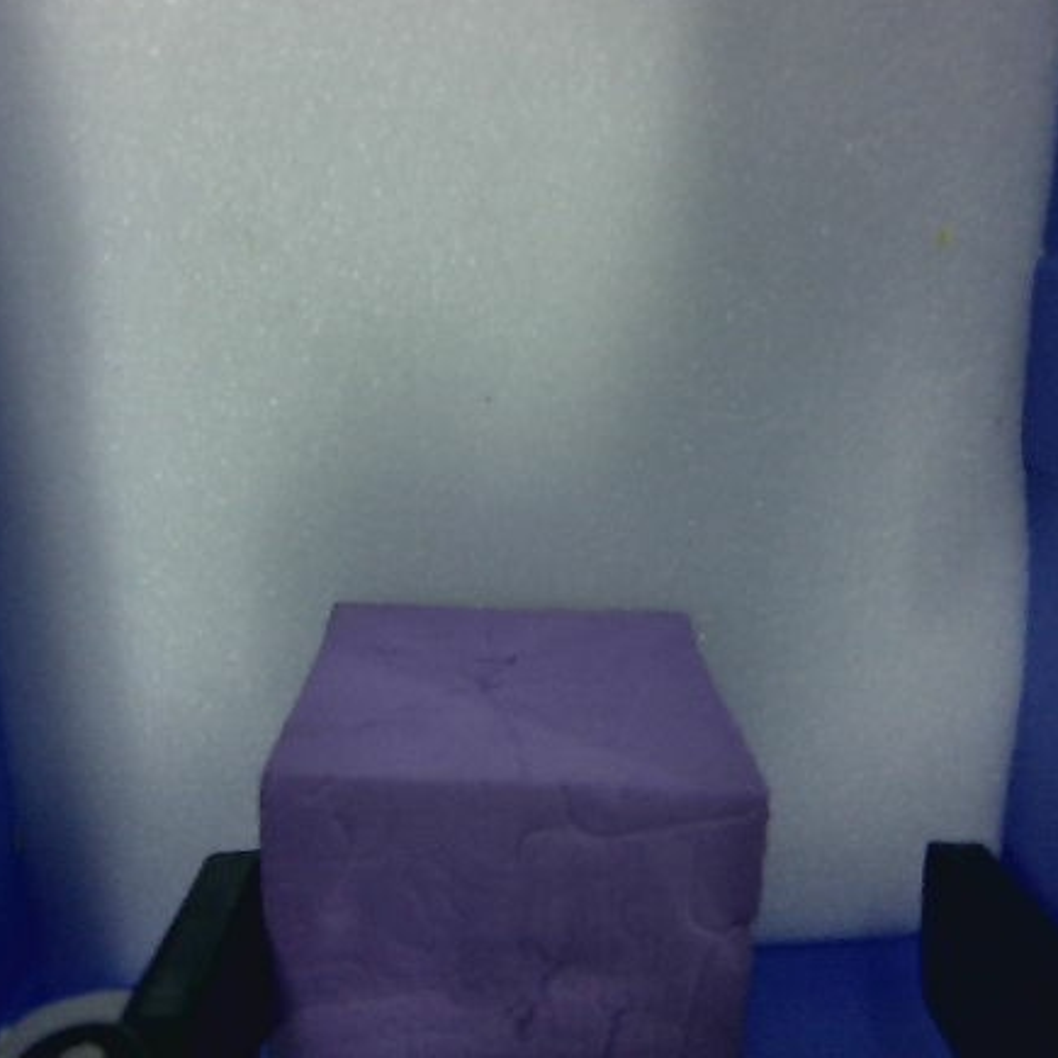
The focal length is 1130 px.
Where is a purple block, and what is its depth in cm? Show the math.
Position in the image: (519, 801)
Edge pixels: (263, 831), (764, 831)
Size in pixels = 764 - 263 = 501 px
Real size ≈ 5.8 cm
Distance from the camera = focal length * real size / size in pixels = 1130 * 5.8 / 501 = 13.1 cm
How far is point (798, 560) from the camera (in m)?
0.183
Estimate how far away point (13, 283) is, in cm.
17.0
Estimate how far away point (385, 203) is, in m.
0.168
